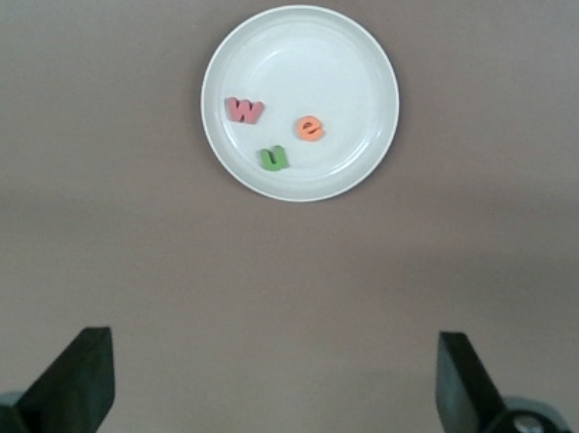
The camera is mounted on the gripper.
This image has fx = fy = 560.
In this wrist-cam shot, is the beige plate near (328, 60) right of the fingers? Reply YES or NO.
YES
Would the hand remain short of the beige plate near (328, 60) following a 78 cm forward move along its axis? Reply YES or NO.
NO
